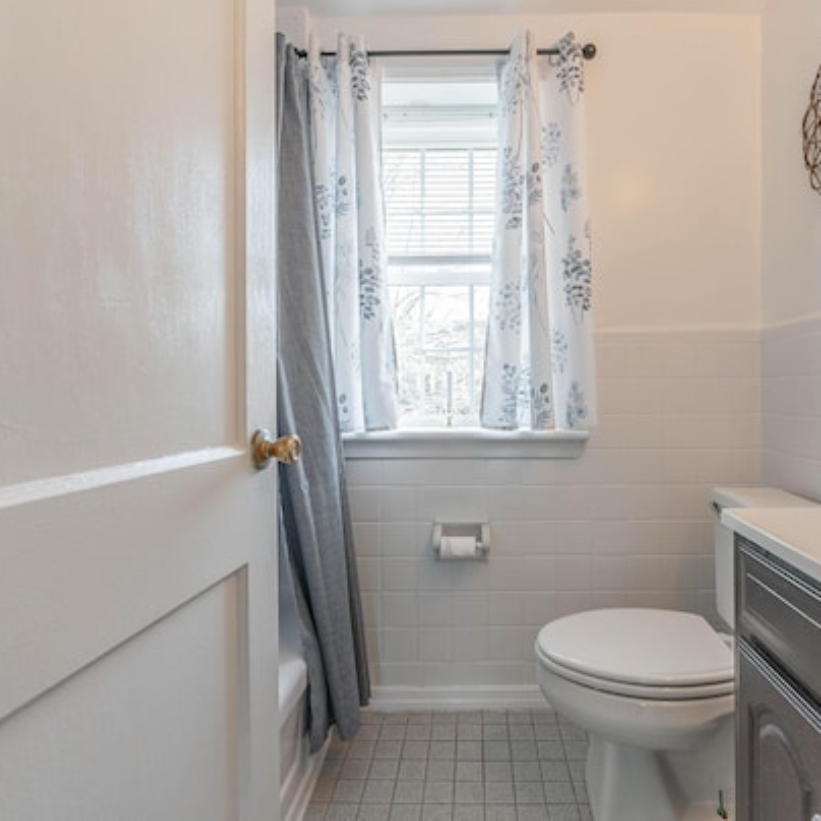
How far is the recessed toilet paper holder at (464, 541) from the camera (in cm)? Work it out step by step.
Opposite edges: (432, 541), (490, 541)
Physical size: about 17.6 cm
Size in the image = 490 - 432 = 58 px
Focal length: about 560 px
Depth = focal length * physical size / size in the image = 560 * 17.6 / 58 = 169.9 cm
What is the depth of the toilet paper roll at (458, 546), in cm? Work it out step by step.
Opposite edges: (437, 547), (478, 547)
Physical size: about 12.0 cm
Size in the image = 478 - 437 = 41 px
Depth = focal length * physical size / size in the image = 560 * 12.0 / 41 = 163.9 cm
